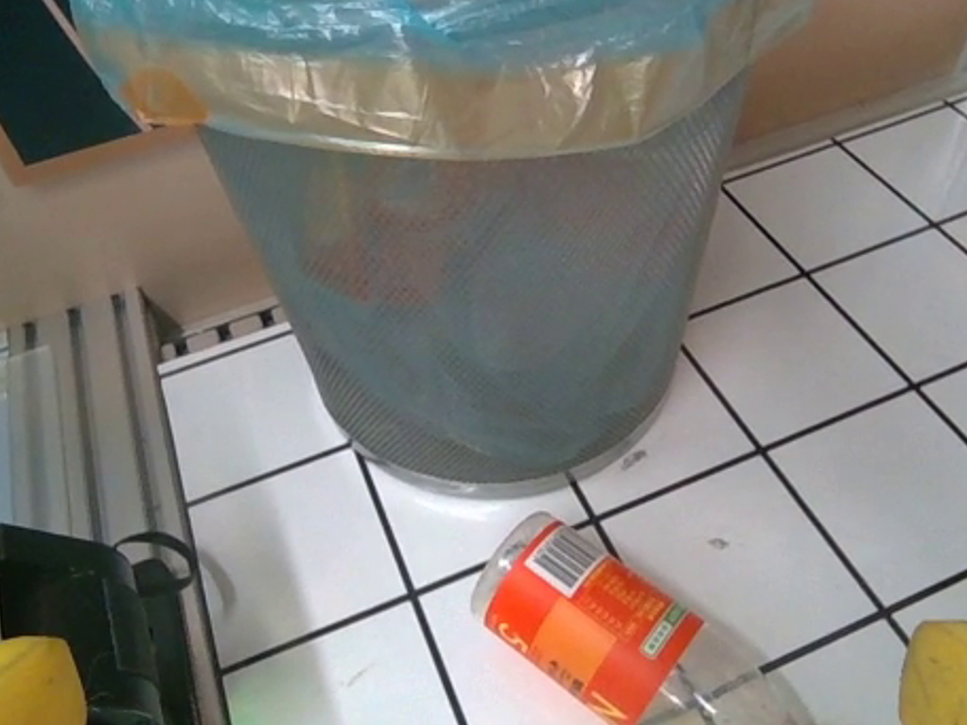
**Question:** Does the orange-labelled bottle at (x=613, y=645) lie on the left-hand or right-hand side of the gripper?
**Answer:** right

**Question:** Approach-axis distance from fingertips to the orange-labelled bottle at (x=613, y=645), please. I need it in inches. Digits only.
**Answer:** 7.1

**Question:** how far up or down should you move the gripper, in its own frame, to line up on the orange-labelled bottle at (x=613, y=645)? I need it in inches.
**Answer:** 6.9 down

